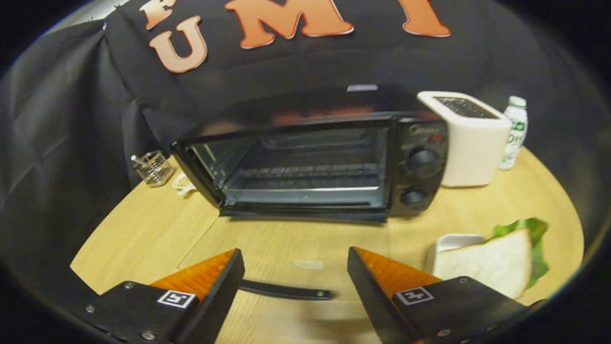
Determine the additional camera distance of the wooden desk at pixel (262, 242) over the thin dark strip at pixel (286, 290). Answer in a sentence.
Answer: Subtracting the depth of the thin dark strip at pixel (286, 290) from that of the wooden desk at pixel (262, 242) gives 0.093 meters.
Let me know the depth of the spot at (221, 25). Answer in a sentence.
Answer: From the lens, the spot at (221, 25) is about 0.589 meters away.
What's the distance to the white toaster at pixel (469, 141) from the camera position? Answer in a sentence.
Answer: The white toaster at pixel (469, 141) sits 0.260 meters from the camera.
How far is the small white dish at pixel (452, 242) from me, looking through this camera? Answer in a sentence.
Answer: The distance between the lens and the small white dish at pixel (452, 242) is 0.237 meters.
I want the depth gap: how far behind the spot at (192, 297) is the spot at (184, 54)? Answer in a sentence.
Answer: The distance from the camera to the spot at (184, 54) exceeds that to the spot at (192, 297) by 0.620 meters.
